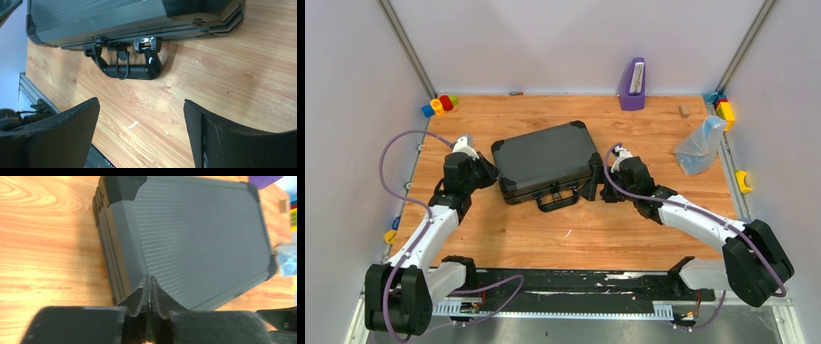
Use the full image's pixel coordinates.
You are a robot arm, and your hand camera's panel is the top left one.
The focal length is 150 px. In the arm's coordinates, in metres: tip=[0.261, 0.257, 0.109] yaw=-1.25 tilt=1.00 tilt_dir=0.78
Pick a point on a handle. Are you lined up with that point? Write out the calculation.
Handle: pixel (129, 68)
Spot straight below the gripper: (178, 93)
Error right in the image ≈ -0.076 m
Error up in the image ≈ 0.039 m
Image right, in the arm's axes = (cos(yaw), sin(yaw)) = (cos(-1.25), sin(-1.25)) = (0.315, -0.949)
Image up, in the arm's axes = (-sin(yaw), cos(yaw)) = (0.949, 0.315)
Move = error right × image right + error up × image up = -0.076 × (0.315, -0.949) + 0.039 × (0.949, 0.315) = (0.013, 0.084) m
Target = tip + move = (0.261, 0.257) + (0.013, 0.084) = (0.274, 0.341) m
Length of the move = √(0.013² + 0.084²) = 0.085 m
Lined up (within 0.02 m)? 0.085 ≥ 0.02, so no
